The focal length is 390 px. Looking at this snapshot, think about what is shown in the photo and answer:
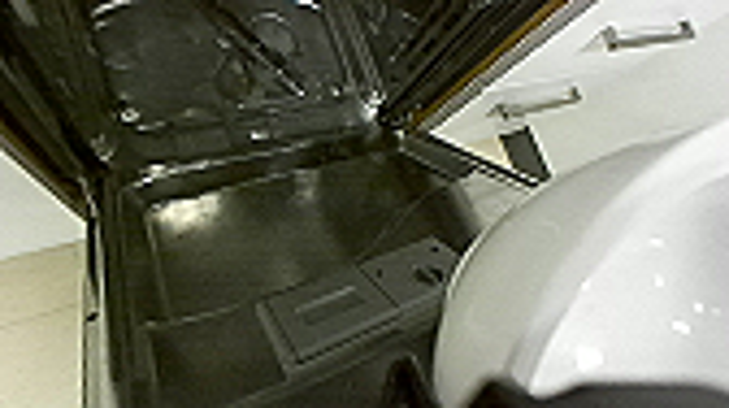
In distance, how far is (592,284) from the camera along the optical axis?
6.42 inches

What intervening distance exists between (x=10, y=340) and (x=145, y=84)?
1.666 ft

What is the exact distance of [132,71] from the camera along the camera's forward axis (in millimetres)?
723

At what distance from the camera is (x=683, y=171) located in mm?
133

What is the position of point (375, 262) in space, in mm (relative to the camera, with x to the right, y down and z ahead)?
(11, 57, 384)

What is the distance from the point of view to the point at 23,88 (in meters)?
0.36

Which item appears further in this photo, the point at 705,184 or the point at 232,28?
the point at 232,28

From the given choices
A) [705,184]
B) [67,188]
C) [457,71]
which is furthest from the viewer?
[457,71]

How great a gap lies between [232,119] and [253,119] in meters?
0.04

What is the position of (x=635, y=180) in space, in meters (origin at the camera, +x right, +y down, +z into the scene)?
(0.094, -0.008, 0.137)

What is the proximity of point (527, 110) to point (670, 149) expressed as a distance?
73.2cm

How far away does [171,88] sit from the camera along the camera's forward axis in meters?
0.74

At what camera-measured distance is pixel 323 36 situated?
0.89 metres

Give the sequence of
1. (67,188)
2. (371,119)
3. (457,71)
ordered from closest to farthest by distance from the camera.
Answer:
(67,188)
(457,71)
(371,119)

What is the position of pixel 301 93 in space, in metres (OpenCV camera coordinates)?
(-0.134, -0.237, 0.840)

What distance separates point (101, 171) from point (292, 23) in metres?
0.52

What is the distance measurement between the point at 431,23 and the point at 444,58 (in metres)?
0.06

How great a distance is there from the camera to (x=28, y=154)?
0.41m

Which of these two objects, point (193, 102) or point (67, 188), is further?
point (193, 102)

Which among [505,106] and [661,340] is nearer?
[661,340]

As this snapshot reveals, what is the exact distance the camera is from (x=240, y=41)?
0.81 m

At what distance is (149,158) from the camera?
0.68 m

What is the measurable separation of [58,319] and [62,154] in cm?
41.5
